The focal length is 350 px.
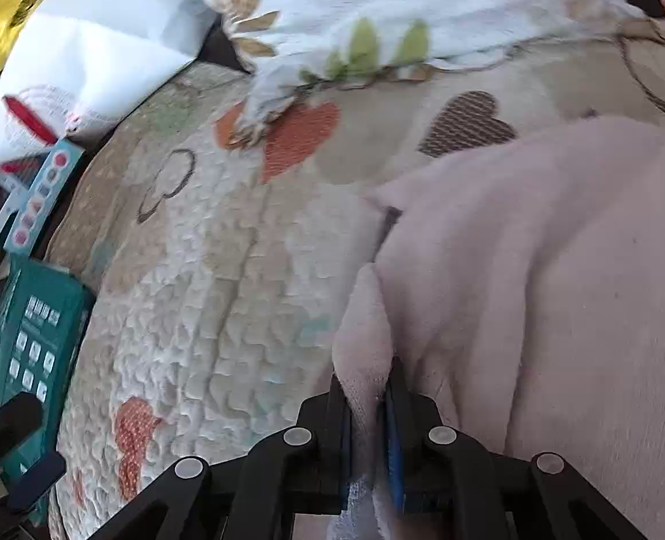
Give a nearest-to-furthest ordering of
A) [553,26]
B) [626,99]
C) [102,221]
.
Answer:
[626,99] < [553,26] < [102,221]

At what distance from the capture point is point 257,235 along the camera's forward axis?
277mm

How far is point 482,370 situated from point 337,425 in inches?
2.18

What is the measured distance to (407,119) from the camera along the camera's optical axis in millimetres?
254

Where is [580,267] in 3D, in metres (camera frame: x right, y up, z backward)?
(0.093, 0.001, -0.110)

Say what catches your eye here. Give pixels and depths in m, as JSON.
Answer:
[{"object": "pink garment", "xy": [584, 281], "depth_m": 0.107}]

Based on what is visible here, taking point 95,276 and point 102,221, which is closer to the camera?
point 95,276

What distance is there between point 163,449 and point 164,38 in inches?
21.48

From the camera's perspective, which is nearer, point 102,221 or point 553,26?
point 553,26

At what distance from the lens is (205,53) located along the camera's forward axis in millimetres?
477

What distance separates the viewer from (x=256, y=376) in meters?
0.22

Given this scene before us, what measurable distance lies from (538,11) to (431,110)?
0.14m

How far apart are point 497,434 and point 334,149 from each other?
243mm

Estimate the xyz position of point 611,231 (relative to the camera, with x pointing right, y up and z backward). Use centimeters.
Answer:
(11.1, 1.6, -10.8)

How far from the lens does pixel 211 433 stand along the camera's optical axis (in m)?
0.21

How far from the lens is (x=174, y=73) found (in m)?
0.47

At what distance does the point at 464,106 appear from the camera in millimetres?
230

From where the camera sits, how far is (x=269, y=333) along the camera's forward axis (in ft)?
0.75
